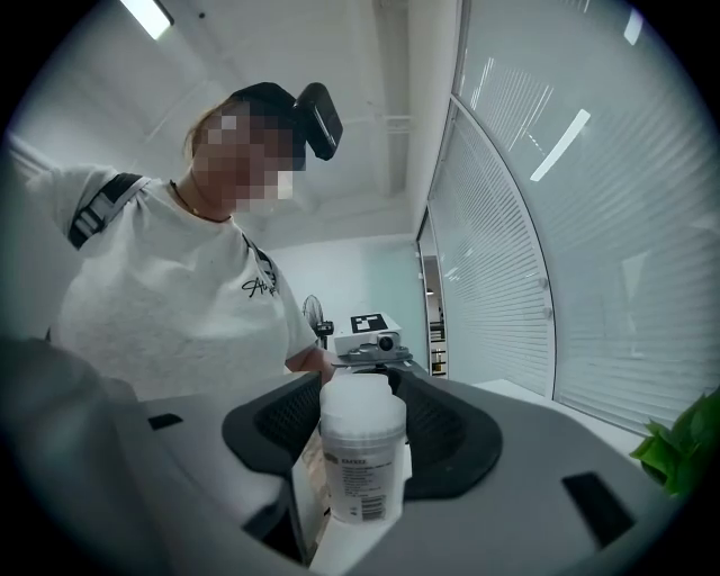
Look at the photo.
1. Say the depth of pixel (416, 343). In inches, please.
86.0 inches
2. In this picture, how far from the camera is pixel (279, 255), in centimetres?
279.6 centimetres
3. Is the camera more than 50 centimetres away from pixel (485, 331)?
yes
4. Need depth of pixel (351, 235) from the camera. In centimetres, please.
261.8 centimetres
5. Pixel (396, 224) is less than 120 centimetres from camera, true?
no
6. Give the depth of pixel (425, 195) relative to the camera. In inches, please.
61.0 inches
